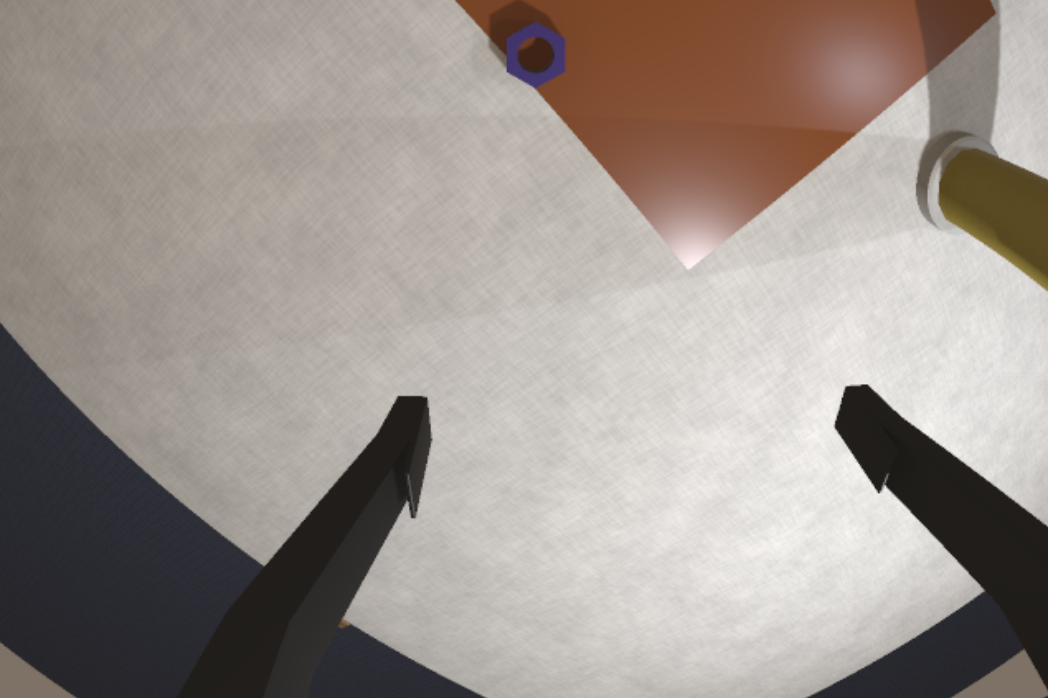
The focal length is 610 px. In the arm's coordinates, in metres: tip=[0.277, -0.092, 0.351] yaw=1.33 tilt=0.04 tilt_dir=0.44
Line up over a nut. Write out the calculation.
Nut: pixel (543, 73)
Where the gripper would land: (559, 146)
Gap right in the picture ~ -0.013 m
Gap up in the picture ~ 0.054 m
Picture right, in the arm's axes = (cos(yaw), sin(yaw)) = (cos(1.33), sin(1.33)) = (0.238, 0.971)
Picture up, in the arm's axes = (-sin(yaw), cos(yaw)) = (-0.971, 0.238)
Move = gap right * picture right + gap up * picture up = -0.013 * (0.238, 0.971) + 0.054 * (-0.971, 0.238) = (-0.056, 0.000) m
Target = tip + move = (0.277, -0.092) + (-0.056, 0.000) = (0.221, -0.092) m
Length of the move = sqrt((-0.056)**2 + 0.000**2) = 0.056 m
Lined up already (within 0.02 m)? 0.056 >= 0.02, so no
